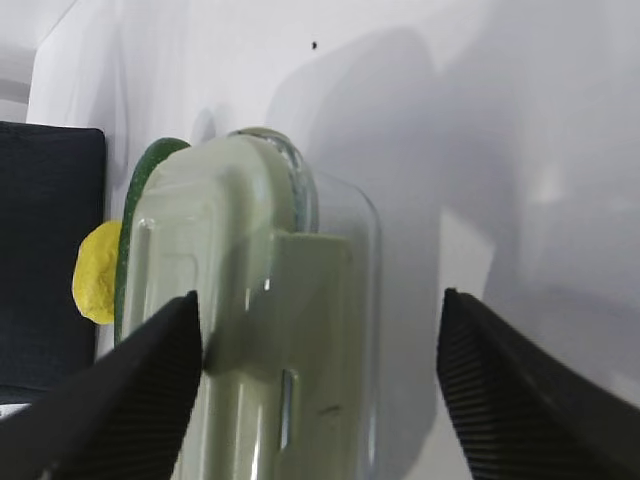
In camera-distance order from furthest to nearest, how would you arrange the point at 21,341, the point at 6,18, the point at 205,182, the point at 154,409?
the point at 6,18
the point at 21,341
the point at 205,182
the point at 154,409

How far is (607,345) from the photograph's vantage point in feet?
0.373

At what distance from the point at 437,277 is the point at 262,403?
0.217 feet

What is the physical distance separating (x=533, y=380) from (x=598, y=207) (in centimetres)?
5.8

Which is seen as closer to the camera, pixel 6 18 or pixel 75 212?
pixel 75 212

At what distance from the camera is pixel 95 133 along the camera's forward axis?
1.488 ft

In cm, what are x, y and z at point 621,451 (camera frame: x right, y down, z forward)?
(3.6, 2.8, 6.0)

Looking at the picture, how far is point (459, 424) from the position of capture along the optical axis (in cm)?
10.8

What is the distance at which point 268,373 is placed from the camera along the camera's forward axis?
4.72 inches

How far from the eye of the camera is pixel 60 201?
410 millimetres

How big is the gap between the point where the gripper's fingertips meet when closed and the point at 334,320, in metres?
0.010

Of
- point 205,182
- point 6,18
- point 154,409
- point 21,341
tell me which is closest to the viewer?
point 154,409

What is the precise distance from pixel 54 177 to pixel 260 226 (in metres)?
0.354

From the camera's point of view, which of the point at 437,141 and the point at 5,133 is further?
the point at 5,133

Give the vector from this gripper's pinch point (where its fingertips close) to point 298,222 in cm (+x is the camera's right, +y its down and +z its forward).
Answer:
(-0.5, -2.5, 0.6)

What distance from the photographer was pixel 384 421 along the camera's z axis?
165mm

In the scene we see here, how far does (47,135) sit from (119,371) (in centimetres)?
40.6

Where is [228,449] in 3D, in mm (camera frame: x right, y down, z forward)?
(-23, 57, 123)

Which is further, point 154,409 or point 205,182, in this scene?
point 205,182

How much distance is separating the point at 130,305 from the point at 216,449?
76 millimetres

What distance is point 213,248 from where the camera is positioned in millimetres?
133

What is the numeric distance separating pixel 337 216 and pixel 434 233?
4.7cm

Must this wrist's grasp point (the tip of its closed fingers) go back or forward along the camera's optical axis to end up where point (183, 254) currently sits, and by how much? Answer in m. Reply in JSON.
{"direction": "forward", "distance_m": 0.030}

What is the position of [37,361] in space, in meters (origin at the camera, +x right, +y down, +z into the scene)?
(-0.222, 0.109, 0.385)

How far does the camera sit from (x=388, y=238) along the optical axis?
171 mm

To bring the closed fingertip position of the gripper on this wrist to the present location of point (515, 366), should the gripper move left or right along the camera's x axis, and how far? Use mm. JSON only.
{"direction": "right", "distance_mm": 34}

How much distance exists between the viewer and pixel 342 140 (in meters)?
0.195
